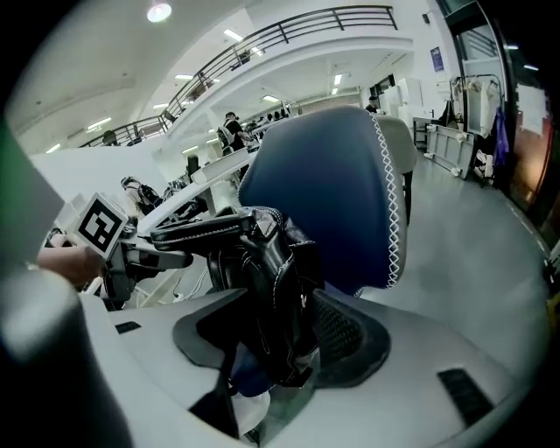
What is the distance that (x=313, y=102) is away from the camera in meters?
3.738

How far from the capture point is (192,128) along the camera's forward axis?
10.398ft

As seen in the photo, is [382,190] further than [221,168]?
No

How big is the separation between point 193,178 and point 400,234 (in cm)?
63.5

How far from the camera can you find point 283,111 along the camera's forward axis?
2.772 metres

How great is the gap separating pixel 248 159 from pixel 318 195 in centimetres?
39.9

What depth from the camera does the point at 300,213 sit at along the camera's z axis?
0.903 ft

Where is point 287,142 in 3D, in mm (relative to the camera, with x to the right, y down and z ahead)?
(12, -168, 244)

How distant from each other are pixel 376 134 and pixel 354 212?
0.110 meters

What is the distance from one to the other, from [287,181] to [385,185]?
18.8 cm

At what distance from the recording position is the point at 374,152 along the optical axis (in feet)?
0.436

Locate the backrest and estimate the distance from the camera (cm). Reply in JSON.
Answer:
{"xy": [324, 192], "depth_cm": 21.2}

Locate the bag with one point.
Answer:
[271, 288]

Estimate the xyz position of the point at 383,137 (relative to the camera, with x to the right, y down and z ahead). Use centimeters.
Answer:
(12.8, -10.9, 12.3)

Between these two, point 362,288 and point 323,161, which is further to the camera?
point 362,288

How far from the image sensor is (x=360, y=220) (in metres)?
0.169

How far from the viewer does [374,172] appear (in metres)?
0.137

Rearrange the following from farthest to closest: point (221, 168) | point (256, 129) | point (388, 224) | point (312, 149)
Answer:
1. point (256, 129)
2. point (221, 168)
3. point (312, 149)
4. point (388, 224)

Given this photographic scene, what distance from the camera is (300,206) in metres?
0.268
